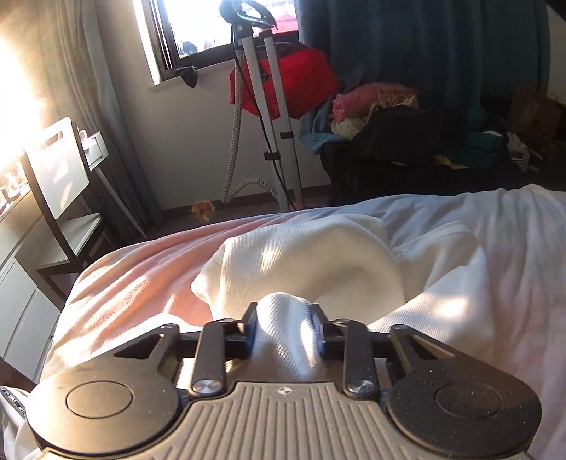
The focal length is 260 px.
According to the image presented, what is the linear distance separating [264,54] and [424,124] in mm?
613

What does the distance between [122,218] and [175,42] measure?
109.4cm

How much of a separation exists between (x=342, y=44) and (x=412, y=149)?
645 mm

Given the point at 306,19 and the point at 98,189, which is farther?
the point at 98,189

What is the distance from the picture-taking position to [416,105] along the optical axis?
782 millimetres

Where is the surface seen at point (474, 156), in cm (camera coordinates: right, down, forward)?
(67.5, -32.4, 73.5)

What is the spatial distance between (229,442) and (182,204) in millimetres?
1741

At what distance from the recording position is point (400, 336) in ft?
0.28

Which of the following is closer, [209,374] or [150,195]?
[209,374]

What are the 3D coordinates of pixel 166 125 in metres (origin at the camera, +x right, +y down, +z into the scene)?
(-0.686, -0.681, 1.274)

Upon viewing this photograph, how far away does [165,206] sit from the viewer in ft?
5.36

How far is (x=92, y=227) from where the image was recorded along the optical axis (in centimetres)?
99.4

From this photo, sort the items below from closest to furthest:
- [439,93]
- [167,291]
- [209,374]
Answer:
[209,374], [167,291], [439,93]

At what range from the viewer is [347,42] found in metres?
0.91

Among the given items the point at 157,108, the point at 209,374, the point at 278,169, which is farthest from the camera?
the point at 157,108

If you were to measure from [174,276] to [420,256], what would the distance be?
11.08 inches

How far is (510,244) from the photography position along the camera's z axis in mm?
270

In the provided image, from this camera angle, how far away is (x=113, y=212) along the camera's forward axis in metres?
1.26

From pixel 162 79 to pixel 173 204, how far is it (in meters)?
0.82

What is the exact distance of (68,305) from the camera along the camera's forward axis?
0.29 m

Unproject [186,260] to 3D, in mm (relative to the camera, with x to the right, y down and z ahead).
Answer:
(-123, 18, 306)

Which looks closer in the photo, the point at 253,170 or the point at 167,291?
the point at 167,291

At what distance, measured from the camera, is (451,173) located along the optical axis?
0.77 metres
